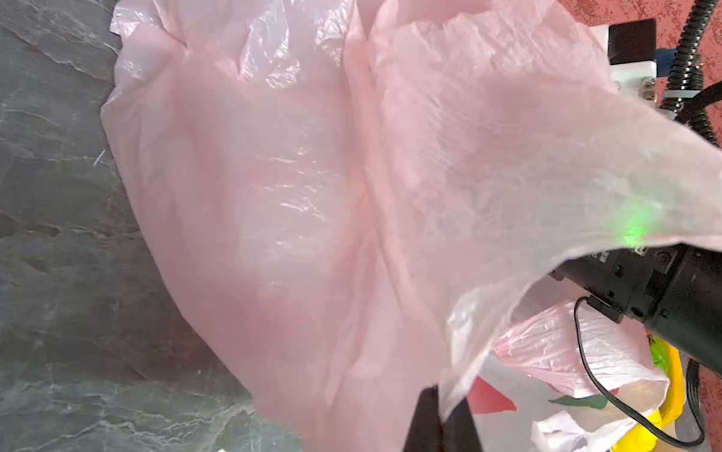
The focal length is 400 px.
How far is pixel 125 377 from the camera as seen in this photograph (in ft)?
0.693

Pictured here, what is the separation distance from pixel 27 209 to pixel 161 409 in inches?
3.96

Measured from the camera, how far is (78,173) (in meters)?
0.223

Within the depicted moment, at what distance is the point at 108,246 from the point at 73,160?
0.042 meters

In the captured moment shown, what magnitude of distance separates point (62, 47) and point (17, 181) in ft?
0.236

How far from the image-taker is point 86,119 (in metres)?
0.231

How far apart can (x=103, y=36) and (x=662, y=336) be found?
1.038 ft

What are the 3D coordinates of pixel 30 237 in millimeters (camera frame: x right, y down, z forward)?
(-137, 2, 207)

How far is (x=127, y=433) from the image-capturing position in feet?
0.678

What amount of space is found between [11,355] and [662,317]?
0.859 ft

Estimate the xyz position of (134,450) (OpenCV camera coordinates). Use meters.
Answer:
(-0.092, 0.087, 0.206)

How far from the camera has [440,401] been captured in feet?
0.290

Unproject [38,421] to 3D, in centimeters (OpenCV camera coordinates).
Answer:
(-11.9, 6.8, 19.3)

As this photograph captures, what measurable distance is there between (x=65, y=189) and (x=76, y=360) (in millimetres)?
72

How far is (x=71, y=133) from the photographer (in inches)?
8.92

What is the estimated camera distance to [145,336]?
220mm

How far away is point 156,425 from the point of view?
213 mm

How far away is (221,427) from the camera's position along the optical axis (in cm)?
22.6
